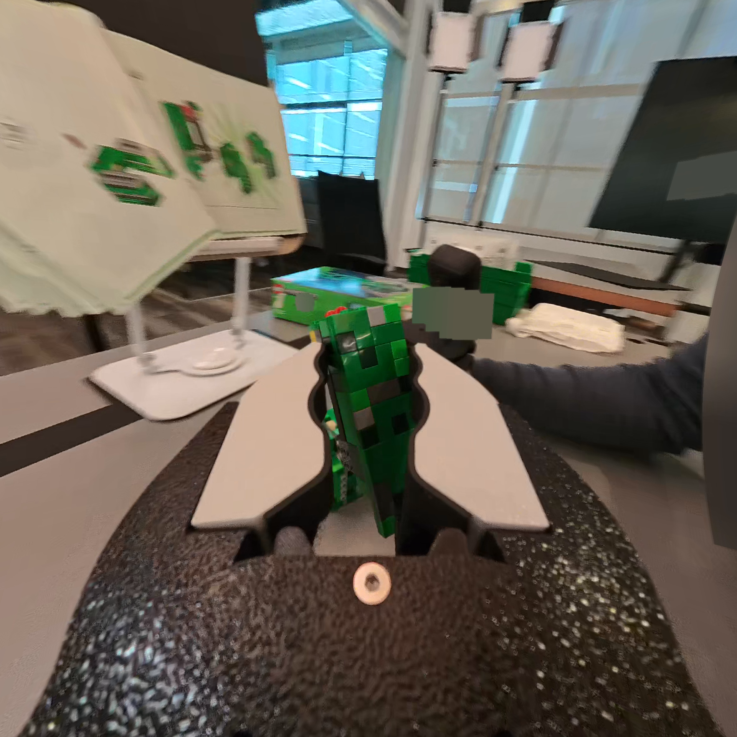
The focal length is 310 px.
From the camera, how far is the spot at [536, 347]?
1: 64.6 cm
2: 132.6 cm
1: 64.6 cm

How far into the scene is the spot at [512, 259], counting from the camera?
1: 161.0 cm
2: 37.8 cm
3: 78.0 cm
3: 78.0 cm

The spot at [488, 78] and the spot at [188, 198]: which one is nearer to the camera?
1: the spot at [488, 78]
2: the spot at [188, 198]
2: the spot at [188, 198]

